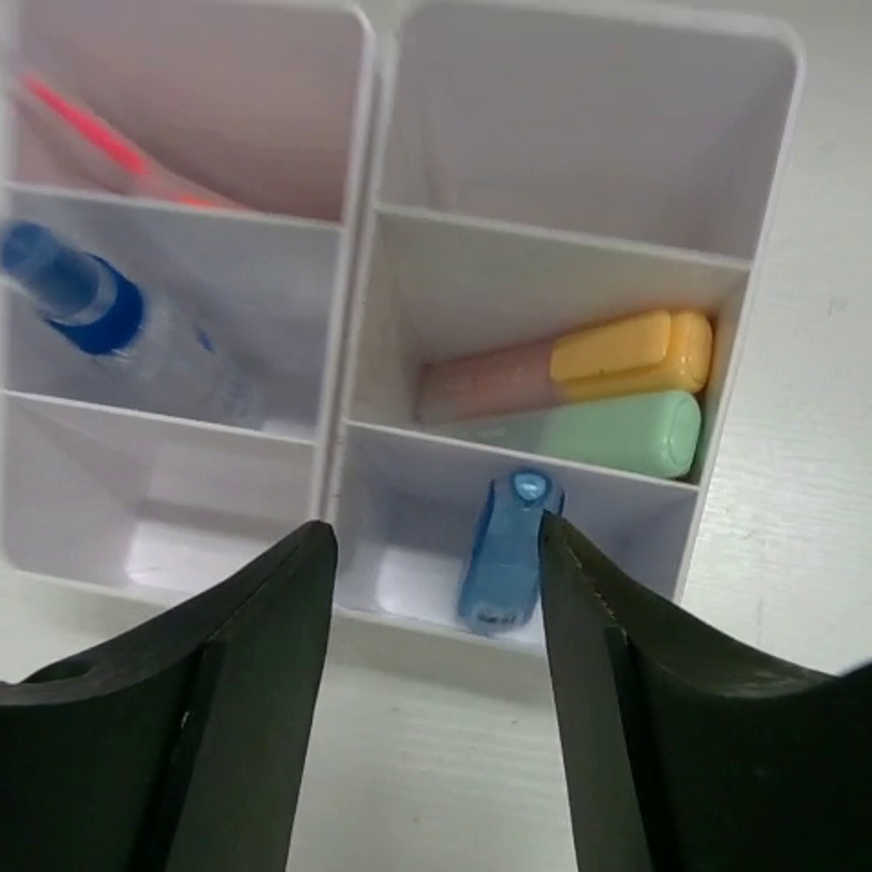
Give me the depth of the blue-capped bottle at pixel (133, 331).
1. 19.2 cm
2. 9.5 cm
1
I need to line up with the white organiser at pixel (576, 162). How far sideways?
1. right 3.8 cm
2. left 3.8 cm
1
how far forward must the claw go to be level with the white organiser at pixel (576, 162)
1. 67.7 cm
2. 36.6 cm
3. 10.7 cm
4. 19.8 cm
3
